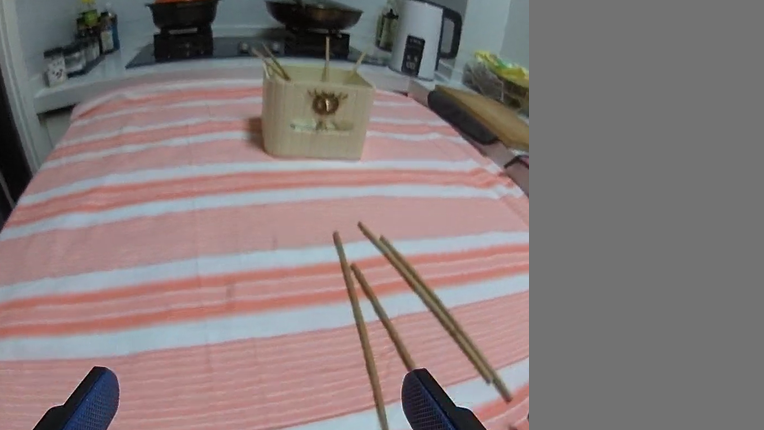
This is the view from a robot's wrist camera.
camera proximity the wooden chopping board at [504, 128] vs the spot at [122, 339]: spot at [122, 339]
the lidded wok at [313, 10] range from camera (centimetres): 89
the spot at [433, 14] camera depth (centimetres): 75
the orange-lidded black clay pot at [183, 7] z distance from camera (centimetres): 88
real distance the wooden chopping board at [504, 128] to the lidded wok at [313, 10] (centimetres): 63
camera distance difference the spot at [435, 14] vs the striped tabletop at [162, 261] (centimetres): 40
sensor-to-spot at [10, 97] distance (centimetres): 64
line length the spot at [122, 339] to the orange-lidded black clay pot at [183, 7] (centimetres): 97
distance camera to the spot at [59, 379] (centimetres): 23
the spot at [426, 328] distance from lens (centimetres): 29
